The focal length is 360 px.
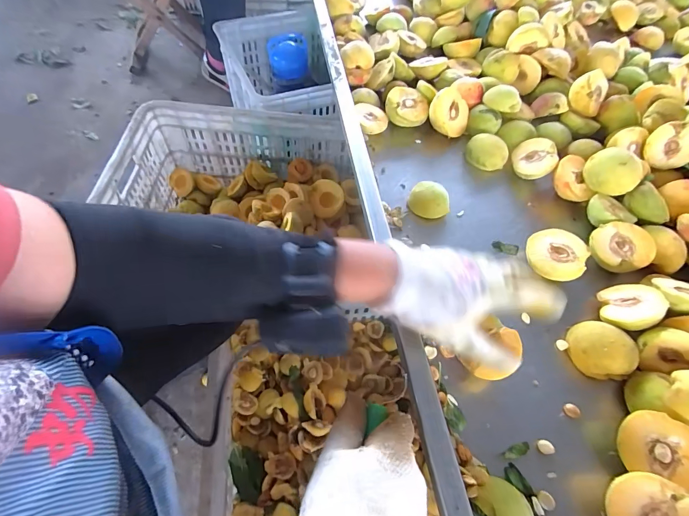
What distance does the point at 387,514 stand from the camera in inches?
8.88

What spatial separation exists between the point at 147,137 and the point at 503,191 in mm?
711

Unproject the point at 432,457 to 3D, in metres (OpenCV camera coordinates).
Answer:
(0.071, 0.161, 0.292)

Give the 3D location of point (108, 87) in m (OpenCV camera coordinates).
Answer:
(-0.811, -0.584, 1.241)

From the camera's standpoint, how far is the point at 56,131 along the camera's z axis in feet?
3.66

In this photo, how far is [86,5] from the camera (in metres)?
1.57

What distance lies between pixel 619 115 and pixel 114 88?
1441mm

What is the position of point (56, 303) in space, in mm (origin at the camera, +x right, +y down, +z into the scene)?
(-179, 28, 224)

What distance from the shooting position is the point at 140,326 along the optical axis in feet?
1.03

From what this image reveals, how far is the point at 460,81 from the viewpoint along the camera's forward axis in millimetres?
593

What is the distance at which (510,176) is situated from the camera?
54.6 cm

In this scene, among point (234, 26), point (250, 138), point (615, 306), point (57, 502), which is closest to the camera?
point (57, 502)

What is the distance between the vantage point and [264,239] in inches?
11.67

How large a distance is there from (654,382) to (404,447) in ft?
0.96

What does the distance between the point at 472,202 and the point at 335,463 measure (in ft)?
1.28

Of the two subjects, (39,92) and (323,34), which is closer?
(323,34)

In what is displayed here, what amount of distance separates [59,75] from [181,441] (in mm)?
1359

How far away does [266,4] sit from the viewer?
1097mm

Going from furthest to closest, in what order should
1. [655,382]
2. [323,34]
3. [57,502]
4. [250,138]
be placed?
1. [250,138]
2. [323,34]
3. [655,382]
4. [57,502]

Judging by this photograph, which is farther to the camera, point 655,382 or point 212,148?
point 212,148

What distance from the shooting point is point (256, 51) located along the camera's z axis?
1046 millimetres

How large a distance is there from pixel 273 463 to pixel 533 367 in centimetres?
36.1

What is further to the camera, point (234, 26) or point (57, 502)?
point (234, 26)
